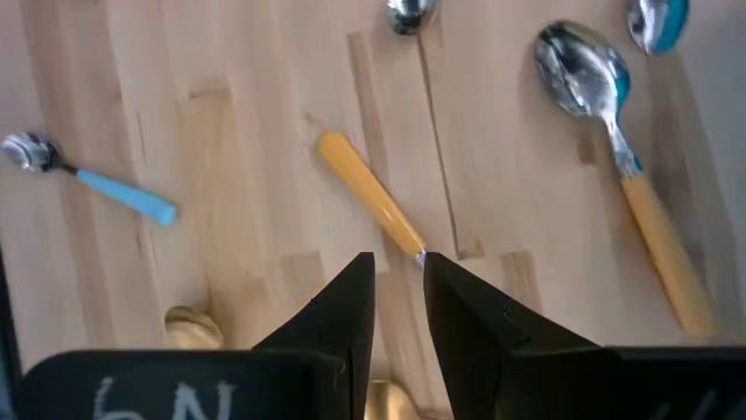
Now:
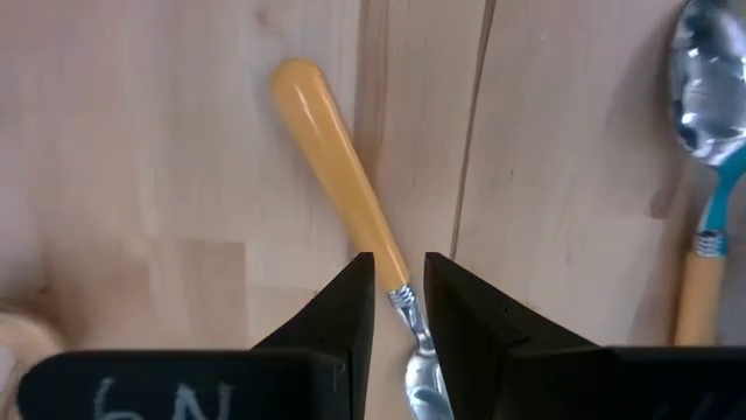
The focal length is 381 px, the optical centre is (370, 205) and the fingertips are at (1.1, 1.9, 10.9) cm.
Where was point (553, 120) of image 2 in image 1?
[486, 124]
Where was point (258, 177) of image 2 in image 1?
[321, 206]
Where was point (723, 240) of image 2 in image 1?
[635, 159]
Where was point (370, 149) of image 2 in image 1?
[382, 175]
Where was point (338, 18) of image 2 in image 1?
[347, 107]
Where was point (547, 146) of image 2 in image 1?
[490, 141]
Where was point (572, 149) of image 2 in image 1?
[507, 137]
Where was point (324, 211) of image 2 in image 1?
[364, 217]
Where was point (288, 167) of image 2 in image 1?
[337, 195]
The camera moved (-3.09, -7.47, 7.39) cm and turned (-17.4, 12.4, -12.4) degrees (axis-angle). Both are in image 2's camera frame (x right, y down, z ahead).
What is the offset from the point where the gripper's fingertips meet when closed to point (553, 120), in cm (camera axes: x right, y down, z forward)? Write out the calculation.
In image 1: (486, 124)
Lens distortion: small
Corrected for the turn = (486, 124) rotated by (17.4, -12.4, 12.4) degrees = (436, 19)
Parallax in x = 436 - 553 = -117 px
Pixels from centre = 436 - 370 = 66 px
Depth = (focal length * move right - pixels from centre * move ahead) / parallax = (381 * (-3.09) - 66 * 7.39) / (-117) = (-1177.29 - 487.74) / (-117) = -1665.03 / (-117) = 14.2 cm
Right of the camera = (x - centre x) * depth / focal length = (553 - 370) * 14.2 / 381 = 6.8 cm
Down from the camera = (y - centre y) * depth / focal length = (120 - 205) * 14.2 / 381 = -3.2 cm
From the fingertips = (right, down, depth) - fingertips = (6.8, -3.2, 14.2) - (1.1, 1.9, 10.9) = (5.7, -5.1, 3.3) cm
Is that point where the fingertips would close? no
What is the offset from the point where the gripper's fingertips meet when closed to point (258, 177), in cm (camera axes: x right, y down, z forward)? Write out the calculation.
In image 1: (321, 206)
Lens distortion: small
Corrected for the turn = (321, 206) rotated by (17.4, -12.4, 12.4) degrees = (243, 62)
Parallax in y = 62 - 177 = -115 px
Pixels from centre = 62 - 205 = -143 px
Depth = (focal length * move down - pixels from centre * move ahead) / parallax = (381 * (-7.47) - (-143) * 7.39) / (-115) = (-2846.07 - (-1056.77)) / (-115) = -1789.3 / (-115) = 15.6 cm
Right of the camera = (x - centre x) * depth / focal length = (258 - 370) * 15.6 / 381 = -4.6 cm
Down from the camera = (y - centre y) * depth / focal length = (177 - 205) * 15.6 / 381 = -1.1 cm
From the fingertips = (right, down, depth) - fingertips = (-4.6, -1.1, 15.6) - (1.1, 1.9, 10.9) = (-5.7, -3.0, 4.7) cm
Is that point where the fingertips would close? no
